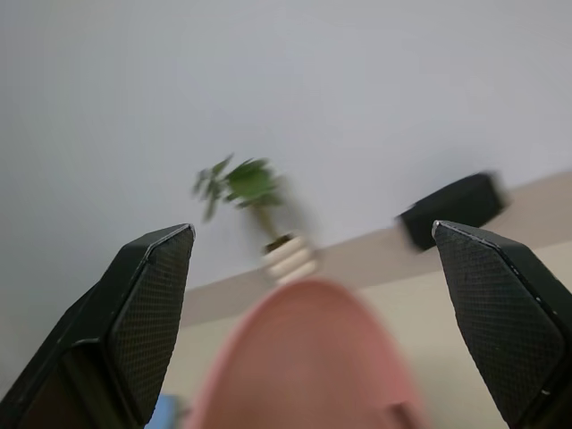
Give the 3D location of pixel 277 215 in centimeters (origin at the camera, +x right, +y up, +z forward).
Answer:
(-0.9, -0.3, 79.0)

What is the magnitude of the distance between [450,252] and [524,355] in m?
0.03

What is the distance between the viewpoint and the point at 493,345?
7.5cm

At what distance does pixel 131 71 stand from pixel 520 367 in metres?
0.89

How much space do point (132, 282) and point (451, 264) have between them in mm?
79

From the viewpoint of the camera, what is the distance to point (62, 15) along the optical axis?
2.585 ft

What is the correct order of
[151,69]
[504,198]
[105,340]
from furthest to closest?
[151,69], [504,198], [105,340]

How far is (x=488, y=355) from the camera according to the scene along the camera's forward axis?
7.7cm

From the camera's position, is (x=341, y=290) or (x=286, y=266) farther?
(x=286, y=266)

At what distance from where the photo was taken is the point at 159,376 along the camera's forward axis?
75 millimetres

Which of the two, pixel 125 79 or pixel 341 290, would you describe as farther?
pixel 125 79

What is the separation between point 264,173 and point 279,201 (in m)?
0.06

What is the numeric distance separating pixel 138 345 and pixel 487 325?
7.3 cm

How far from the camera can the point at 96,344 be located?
55 mm

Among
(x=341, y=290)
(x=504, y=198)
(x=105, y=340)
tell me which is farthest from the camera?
(x=504, y=198)

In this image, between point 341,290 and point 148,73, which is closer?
point 341,290

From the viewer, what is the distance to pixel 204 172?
690mm

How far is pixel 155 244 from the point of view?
0.252 ft

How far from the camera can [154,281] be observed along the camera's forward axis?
0.238 feet

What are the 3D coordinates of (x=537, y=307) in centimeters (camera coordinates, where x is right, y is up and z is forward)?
(4.6, -1.7, 6.2)

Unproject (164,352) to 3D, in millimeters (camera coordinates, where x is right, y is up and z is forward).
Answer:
(-26, -31, 78)

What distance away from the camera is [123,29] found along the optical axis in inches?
29.82
